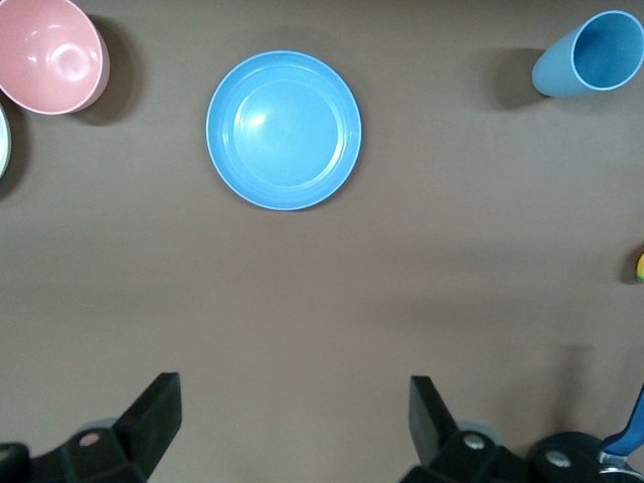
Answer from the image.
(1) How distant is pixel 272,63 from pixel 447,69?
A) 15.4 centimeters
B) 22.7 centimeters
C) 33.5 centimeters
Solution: B)
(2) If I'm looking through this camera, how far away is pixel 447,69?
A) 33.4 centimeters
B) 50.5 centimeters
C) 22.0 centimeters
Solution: B)
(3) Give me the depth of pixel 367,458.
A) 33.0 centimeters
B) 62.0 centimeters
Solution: B)
